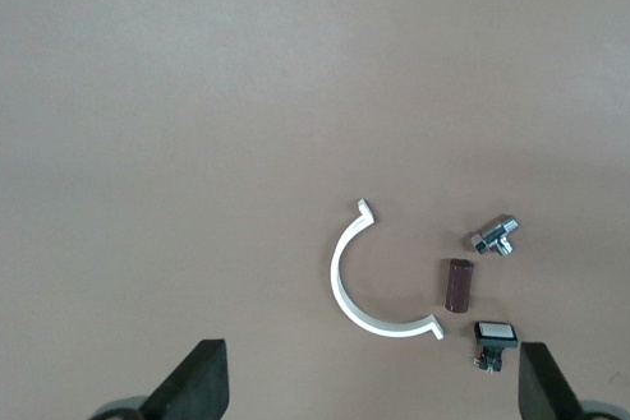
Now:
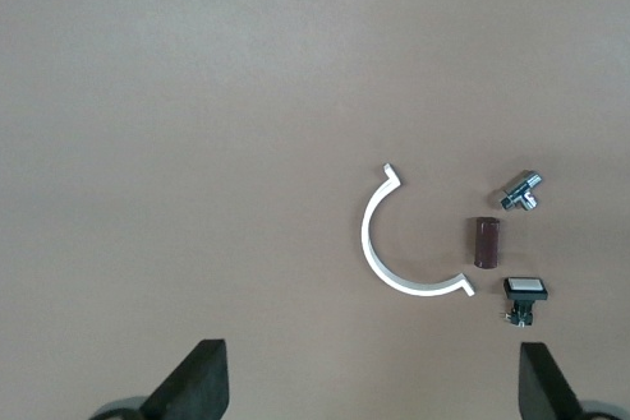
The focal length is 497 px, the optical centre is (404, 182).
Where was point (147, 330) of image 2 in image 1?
[100, 356]
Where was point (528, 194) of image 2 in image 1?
[504, 239]
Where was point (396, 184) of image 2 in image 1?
[370, 221]
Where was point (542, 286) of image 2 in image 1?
[513, 333]
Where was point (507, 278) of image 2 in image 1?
[478, 323]
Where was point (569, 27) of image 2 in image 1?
[555, 73]
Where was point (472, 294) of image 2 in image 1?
[441, 337]
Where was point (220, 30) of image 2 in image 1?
[196, 51]
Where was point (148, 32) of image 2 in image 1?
[120, 48]
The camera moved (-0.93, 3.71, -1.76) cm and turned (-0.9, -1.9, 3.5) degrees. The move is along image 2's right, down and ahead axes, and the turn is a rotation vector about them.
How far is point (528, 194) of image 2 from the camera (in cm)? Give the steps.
Same point in image 1: (504, 239)
Lens distortion: small
With the camera's turn undone = (504, 239) rotated by (0.9, 1.9, -3.5) degrees = (524, 225)
Shift in y = 225 − 194 = 31 px
Pixels from centre = 225 − 182 = 43 px
Depth = (focal length × move down − pixels from centre × move ahead) ÷ shift = (497 × 3.71 − 43 × (-1.76)) ÷ 31 = (1843.87 − (-75.68)) ÷ 31 = 1919.55 ÷ 31 = 61.9 cm
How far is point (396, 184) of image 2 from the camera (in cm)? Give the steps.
Same point in image 1: (370, 221)
Lens distortion: small
With the camera's turn undone = (370, 221) rotated by (0.9, 1.9, -3.5) degrees = (389, 215)
Shift in y = 215 − 184 = 31 px
Pixels from centre = 215 − 182 = 33 px
Depth = (focal length × move down − pixels from centre × move ahead) ÷ shift = (497 × 3.71 − 33 × (-1.76)) ÷ 31 = (1843.87 − (-58.08)) ÷ 31 = 1901.95 ÷ 31 = 61.4 cm
